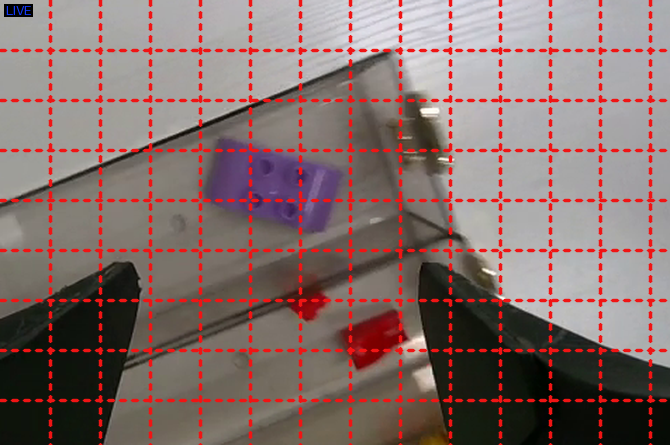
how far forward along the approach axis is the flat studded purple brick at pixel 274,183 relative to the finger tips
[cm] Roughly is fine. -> 9 centimeters
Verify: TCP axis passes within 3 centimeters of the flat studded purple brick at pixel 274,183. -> no
